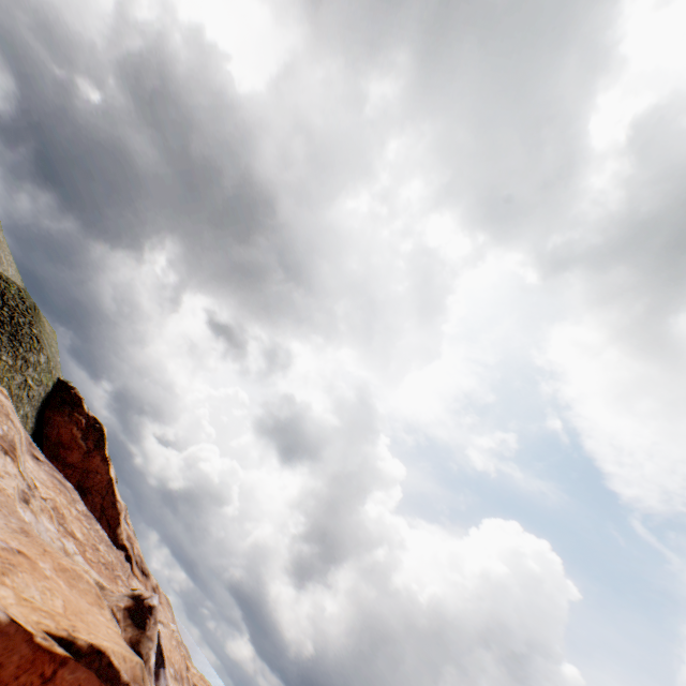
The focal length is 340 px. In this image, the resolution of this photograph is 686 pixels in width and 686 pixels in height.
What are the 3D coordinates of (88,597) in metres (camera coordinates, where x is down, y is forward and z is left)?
(9.65, 13.00, 9.65)

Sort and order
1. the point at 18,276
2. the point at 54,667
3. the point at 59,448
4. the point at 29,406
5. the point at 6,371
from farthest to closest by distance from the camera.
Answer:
the point at 18,276
the point at 59,448
the point at 29,406
the point at 6,371
the point at 54,667

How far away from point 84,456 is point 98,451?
1.68m

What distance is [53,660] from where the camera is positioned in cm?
852

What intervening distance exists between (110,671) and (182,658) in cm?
3137

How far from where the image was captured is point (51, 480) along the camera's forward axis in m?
31.9

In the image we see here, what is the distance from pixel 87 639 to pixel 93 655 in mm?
451

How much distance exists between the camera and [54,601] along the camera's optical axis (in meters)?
10.5

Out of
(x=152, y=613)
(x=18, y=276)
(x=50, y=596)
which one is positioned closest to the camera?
(x=50, y=596)

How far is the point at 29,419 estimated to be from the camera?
4175 cm

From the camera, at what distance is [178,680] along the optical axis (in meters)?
29.2

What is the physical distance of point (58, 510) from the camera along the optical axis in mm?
28688

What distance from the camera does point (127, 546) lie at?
49.1m

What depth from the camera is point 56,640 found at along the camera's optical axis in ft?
29.2

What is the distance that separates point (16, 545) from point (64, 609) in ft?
9.14

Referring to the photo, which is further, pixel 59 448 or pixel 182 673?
pixel 59 448

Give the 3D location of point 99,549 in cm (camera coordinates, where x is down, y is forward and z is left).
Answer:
(1828, 3039, 2161)

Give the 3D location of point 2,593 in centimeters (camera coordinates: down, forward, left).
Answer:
(641, 879, 872)

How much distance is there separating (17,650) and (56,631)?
1057mm

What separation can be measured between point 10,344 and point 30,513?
35209 millimetres

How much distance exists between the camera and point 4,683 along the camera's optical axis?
7840mm

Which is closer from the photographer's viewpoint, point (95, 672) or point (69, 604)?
point (95, 672)

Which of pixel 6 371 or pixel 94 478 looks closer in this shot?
pixel 6 371
